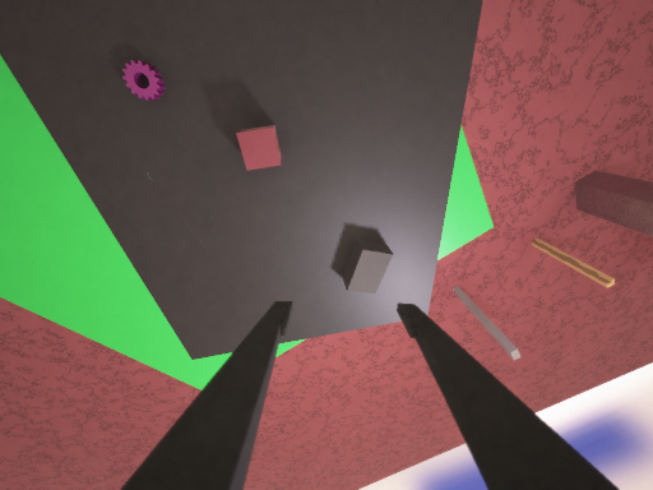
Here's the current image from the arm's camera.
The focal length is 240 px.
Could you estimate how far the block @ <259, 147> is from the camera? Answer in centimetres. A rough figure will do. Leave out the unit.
20
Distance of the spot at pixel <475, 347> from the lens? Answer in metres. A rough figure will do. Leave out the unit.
2.15
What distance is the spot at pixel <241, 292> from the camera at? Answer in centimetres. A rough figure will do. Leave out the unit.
32
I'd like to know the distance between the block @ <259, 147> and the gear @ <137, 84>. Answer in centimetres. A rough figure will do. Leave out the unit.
10
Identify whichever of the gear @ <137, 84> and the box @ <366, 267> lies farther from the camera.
box
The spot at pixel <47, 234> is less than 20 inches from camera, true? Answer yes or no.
yes
